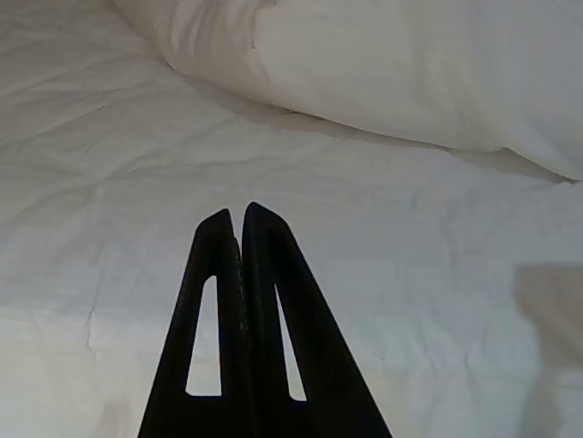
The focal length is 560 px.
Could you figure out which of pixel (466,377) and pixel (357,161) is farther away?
It's pixel (357,161).
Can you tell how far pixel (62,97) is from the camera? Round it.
Close to 24 in.
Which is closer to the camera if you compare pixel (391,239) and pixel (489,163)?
Should be pixel (391,239).
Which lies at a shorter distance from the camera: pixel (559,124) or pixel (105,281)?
Pixel (105,281) sits closer.
